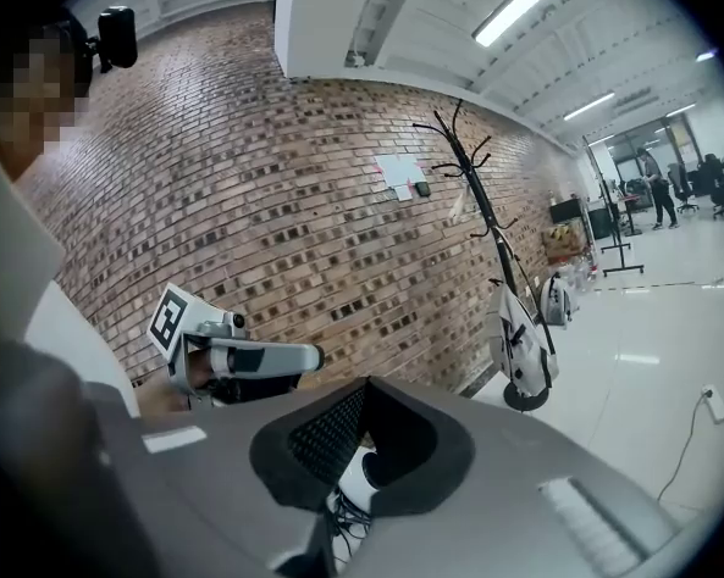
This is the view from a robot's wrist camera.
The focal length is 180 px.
**Guess how far the rack located at column 477, row 185 is from the lens. [mm] Just the number.**
736

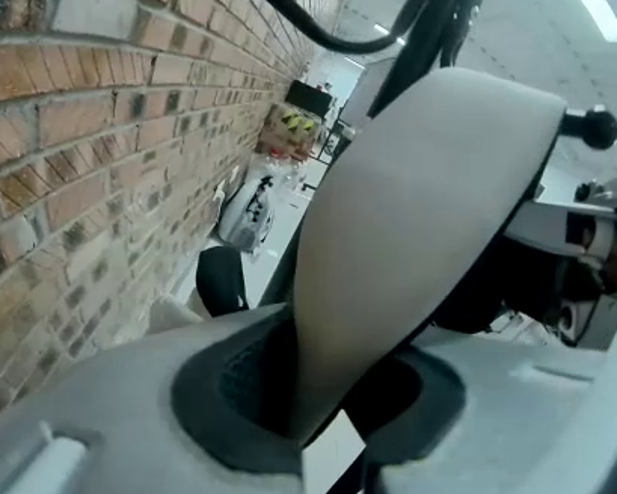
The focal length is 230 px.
**Guess how far the surface at column 160, row 86 is from the lens. [mm] Just the number.**
287

